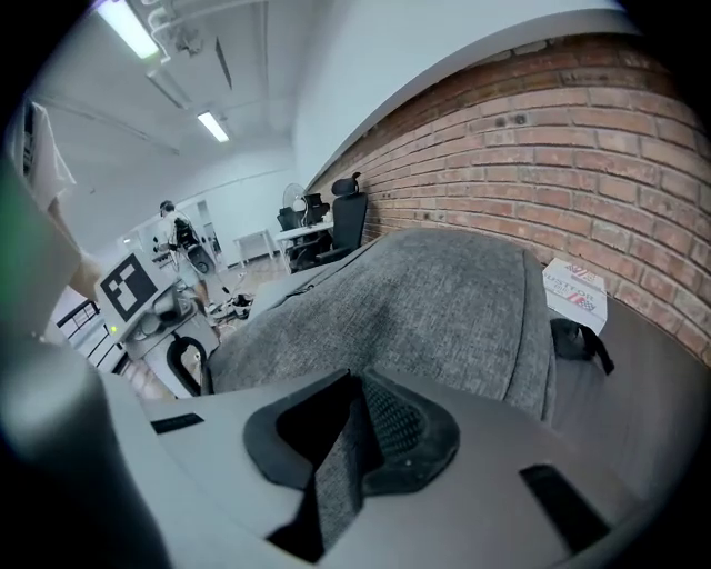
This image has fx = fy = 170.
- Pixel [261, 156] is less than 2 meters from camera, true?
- no
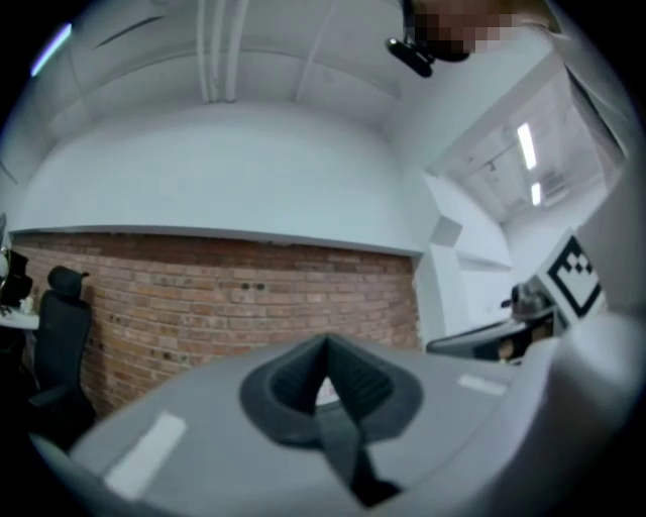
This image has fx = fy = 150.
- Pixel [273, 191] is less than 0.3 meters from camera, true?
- no
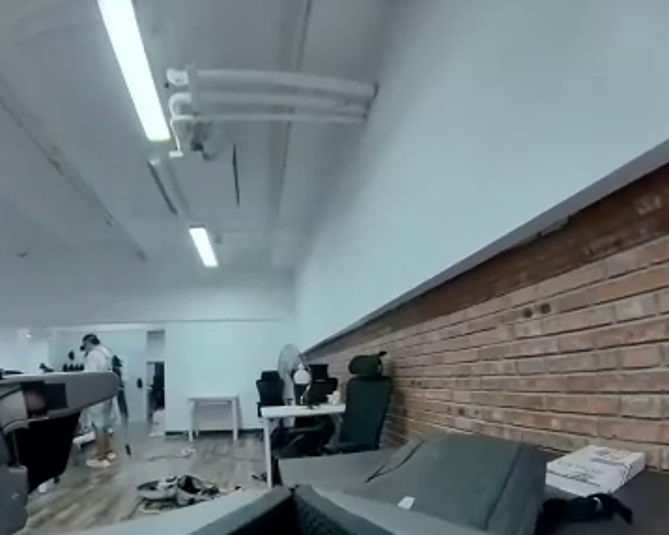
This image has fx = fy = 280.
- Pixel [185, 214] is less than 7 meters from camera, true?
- yes
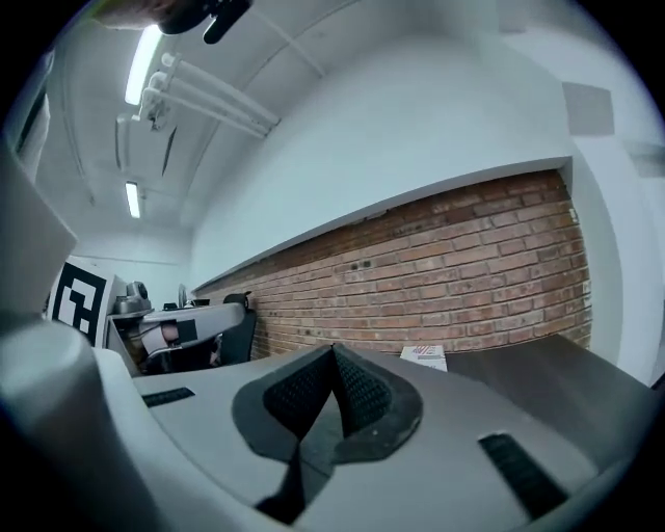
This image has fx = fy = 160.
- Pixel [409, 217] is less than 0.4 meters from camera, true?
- no
